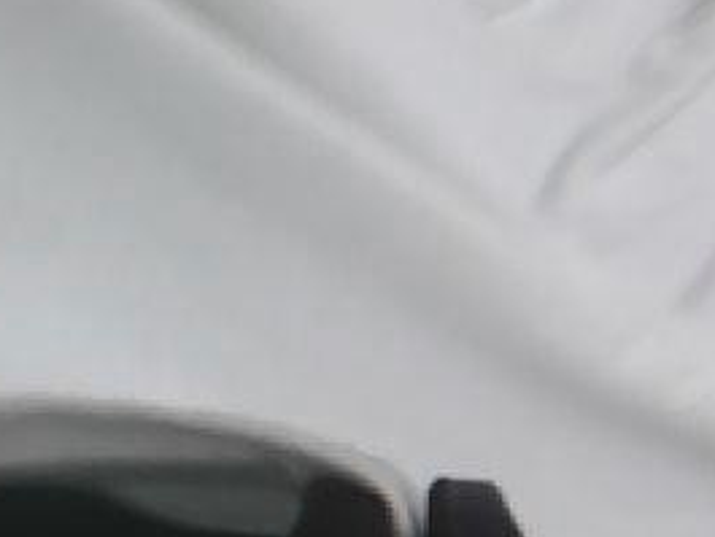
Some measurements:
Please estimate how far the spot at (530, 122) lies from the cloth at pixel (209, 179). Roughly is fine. About 14 centimeters.
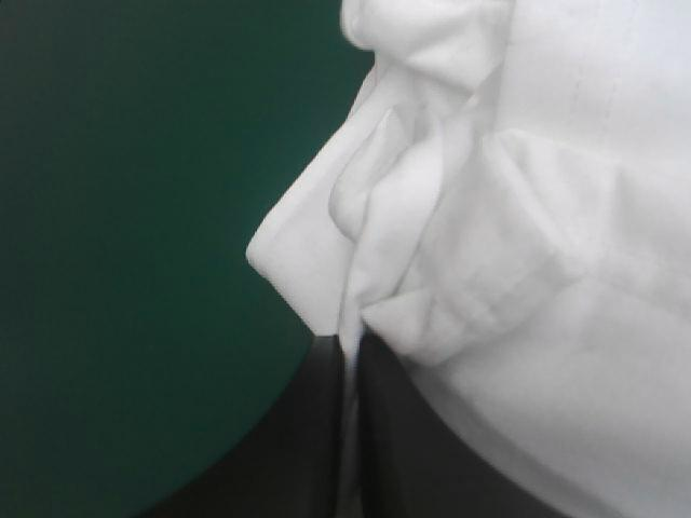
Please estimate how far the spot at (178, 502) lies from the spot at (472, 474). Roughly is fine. About 4 centimeters.
